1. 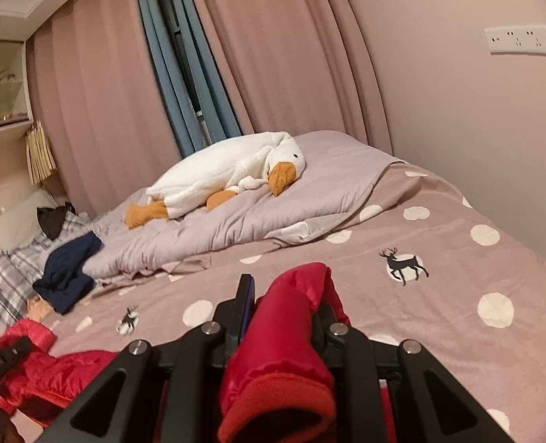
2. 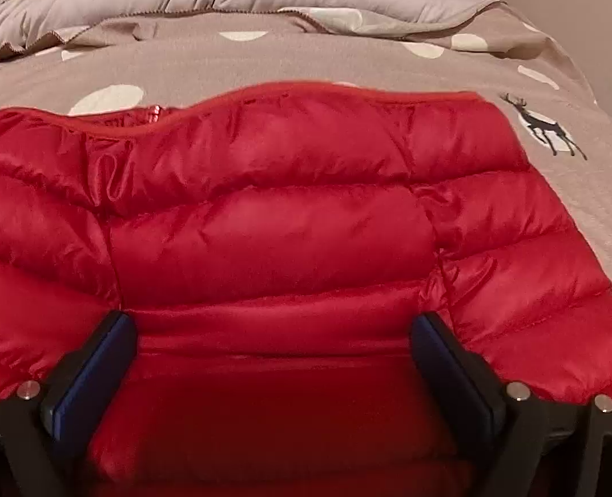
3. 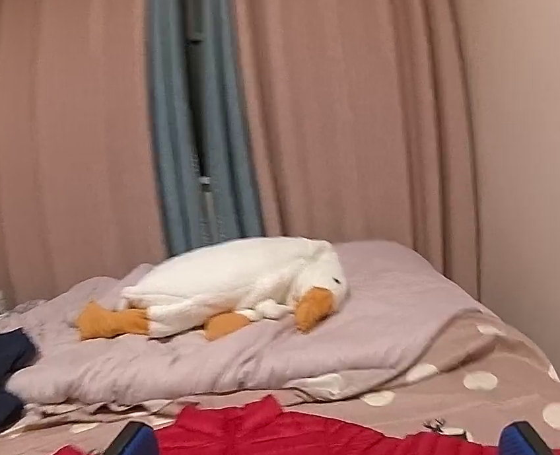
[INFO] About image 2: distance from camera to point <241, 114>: 10.5 centimeters.
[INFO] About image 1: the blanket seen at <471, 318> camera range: 23.4 centimeters.
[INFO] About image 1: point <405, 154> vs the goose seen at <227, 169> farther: Point <405, 154>.
